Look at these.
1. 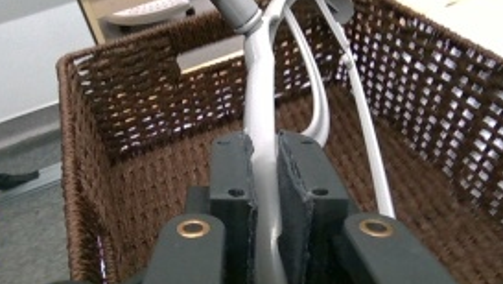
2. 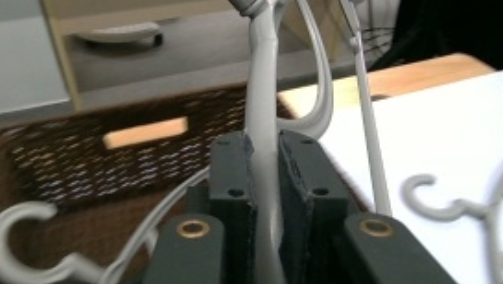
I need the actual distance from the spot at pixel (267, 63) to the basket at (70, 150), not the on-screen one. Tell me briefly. approx 28 cm
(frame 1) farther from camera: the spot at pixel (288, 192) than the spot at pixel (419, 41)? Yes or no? No
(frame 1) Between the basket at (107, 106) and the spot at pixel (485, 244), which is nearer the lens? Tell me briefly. Should be the spot at pixel (485, 244).
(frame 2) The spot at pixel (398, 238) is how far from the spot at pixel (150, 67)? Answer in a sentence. I get 183 cm.
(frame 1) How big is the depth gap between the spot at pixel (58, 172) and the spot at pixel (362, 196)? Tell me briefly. About 95 cm further away.
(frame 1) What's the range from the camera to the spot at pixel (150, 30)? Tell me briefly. 33 cm from the camera.
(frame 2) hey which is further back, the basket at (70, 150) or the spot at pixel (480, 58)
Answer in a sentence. The spot at pixel (480, 58) lies farther out.
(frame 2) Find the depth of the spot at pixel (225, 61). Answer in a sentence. The depth is 186 cm.
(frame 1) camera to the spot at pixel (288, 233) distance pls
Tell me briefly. 9 cm or so.
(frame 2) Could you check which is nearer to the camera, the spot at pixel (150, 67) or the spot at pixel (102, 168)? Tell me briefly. the spot at pixel (102, 168)
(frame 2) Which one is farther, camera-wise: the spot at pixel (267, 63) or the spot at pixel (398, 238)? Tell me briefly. Farther: the spot at pixel (267, 63)
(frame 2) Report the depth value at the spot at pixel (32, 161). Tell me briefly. Around 36 cm.
